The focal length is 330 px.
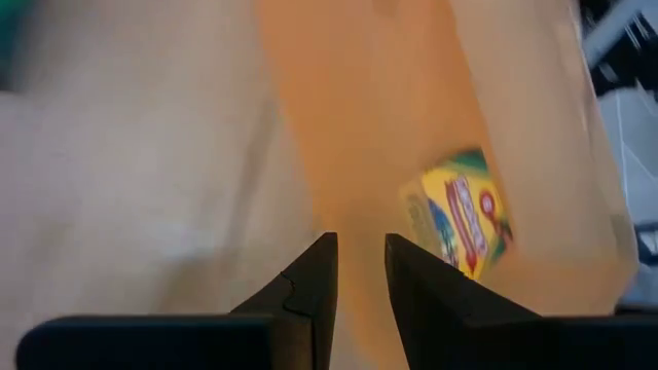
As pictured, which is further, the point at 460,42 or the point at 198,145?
the point at 460,42

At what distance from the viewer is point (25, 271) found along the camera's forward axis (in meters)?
0.094

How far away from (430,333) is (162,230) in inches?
3.67

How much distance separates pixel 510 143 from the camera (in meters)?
0.270

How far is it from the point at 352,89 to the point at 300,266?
4.80 inches

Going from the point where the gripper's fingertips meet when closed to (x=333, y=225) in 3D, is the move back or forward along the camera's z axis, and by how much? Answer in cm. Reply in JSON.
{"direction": "forward", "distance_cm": 4.8}

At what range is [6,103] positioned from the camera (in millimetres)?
97

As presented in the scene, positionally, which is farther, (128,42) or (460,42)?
(460,42)

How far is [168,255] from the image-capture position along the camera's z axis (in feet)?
0.379

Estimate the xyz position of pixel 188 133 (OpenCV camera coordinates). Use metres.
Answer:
(-0.054, -0.021, 0.125)

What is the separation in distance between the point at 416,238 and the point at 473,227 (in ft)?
0.187

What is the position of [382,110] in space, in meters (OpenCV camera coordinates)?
(0.029, -0.044, 0.189)

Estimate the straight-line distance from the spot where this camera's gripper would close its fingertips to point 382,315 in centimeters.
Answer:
7.4

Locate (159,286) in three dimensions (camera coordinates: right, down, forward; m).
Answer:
(-0.059, 0.033, 0.113)

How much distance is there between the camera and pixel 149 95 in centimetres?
11.9

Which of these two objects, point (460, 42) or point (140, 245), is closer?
point (140, 245)

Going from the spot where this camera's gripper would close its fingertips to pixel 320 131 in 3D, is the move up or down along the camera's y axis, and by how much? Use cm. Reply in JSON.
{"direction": "up", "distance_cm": 4.7}

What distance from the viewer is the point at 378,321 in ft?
0.540

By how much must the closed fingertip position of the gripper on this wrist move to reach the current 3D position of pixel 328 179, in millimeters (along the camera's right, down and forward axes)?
(-12, -23, 50)

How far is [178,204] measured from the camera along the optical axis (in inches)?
4.72

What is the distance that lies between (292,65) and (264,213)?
7.2 cm

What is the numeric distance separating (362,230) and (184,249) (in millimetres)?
83

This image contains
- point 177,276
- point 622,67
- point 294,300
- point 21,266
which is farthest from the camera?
point 622,67

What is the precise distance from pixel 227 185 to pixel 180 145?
0.89 inches

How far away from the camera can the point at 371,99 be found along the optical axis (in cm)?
18.5

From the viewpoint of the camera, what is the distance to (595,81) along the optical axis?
56.0 cm

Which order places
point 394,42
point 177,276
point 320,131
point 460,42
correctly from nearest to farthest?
1. point 177,276
2. point 320,131
3. point 394,42
4. point 460,42
